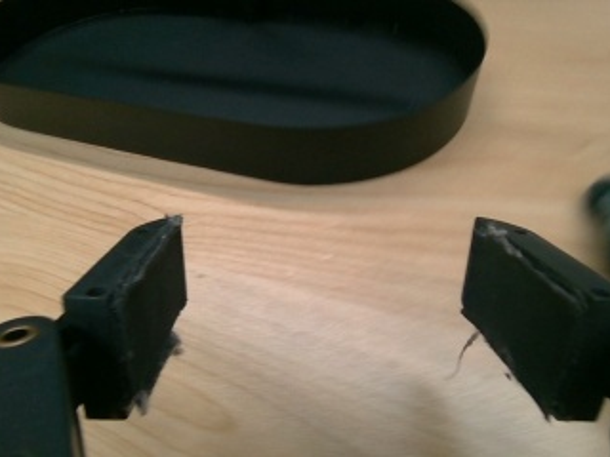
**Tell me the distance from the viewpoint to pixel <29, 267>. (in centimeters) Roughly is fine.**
Close to 15 centimeters.

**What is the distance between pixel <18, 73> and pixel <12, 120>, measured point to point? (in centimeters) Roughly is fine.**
Around 6 centimeters.

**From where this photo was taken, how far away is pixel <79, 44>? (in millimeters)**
Depth: 272 millimeters.

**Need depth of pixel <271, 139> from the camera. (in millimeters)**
It's roughly 159 millimeters from the lens.

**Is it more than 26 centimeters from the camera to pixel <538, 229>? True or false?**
false

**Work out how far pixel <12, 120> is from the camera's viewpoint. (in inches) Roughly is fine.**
It's roughly 8 inches from the lens.

